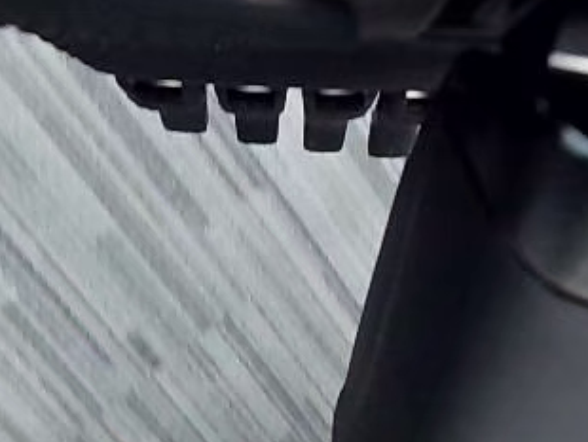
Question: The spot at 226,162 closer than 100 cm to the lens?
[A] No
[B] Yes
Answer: B

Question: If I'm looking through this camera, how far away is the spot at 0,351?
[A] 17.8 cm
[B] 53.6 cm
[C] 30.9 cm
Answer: B

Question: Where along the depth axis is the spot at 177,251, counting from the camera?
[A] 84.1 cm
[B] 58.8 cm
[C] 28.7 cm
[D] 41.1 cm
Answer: B

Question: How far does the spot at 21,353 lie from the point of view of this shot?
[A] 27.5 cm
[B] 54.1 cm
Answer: B

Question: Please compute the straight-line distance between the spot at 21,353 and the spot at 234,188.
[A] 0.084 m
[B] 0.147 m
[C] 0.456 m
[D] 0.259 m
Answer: D

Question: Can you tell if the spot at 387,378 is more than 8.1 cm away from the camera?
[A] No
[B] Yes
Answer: A

